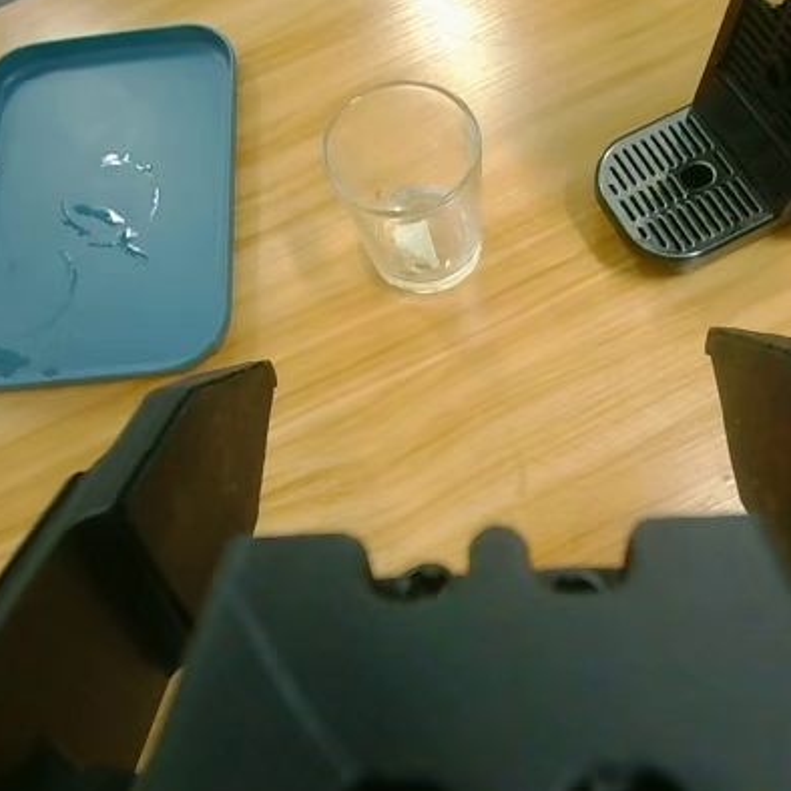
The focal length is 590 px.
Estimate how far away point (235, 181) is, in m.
0.365
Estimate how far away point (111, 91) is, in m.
0.384
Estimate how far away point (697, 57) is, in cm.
37.9
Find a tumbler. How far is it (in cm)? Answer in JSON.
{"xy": [404, 189], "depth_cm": 35.4}
